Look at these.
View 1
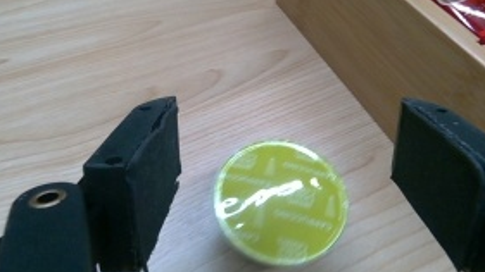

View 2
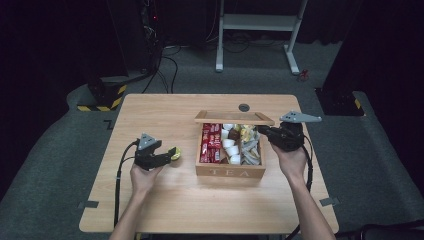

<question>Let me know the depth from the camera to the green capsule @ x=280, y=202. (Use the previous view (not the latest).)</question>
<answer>14.3cm</answer>
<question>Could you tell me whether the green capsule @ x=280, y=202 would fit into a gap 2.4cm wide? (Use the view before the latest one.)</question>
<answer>no</answer>
